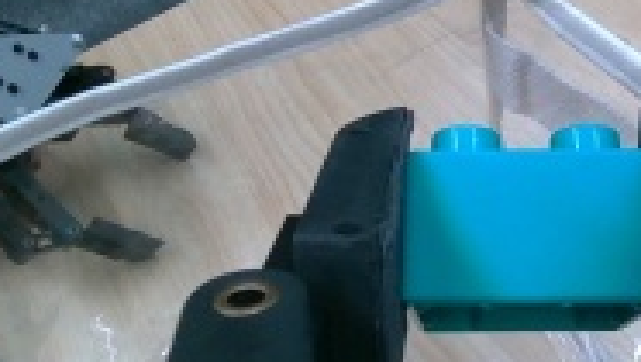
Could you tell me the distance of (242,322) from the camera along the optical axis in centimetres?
6.9

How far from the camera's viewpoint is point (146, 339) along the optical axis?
0.432m

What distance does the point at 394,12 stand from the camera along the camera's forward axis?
23.6cm

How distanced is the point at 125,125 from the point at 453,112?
198mm

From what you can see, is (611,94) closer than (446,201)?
No

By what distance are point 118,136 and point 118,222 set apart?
6.7 cm

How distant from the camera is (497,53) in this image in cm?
26.1

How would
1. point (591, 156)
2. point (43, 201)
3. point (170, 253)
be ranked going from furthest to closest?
point (170, 253) → point (43, 201) → point (591, 156)

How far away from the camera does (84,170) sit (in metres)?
0.507

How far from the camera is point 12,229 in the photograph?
0.416m

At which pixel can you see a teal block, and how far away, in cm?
(532, 225), 8.8 cm

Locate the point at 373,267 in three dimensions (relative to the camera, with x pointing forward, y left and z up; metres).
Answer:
(0.073, -0.005, -0.008)

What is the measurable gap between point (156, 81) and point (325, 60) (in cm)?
28.1

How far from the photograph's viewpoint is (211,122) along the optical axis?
0.504 meters

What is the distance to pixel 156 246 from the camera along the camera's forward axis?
17.94 inches

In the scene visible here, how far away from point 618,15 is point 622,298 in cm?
44.3

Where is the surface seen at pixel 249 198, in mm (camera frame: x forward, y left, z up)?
(465, 40, -9)

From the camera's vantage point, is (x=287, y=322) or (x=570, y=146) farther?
(x=570, y=146)
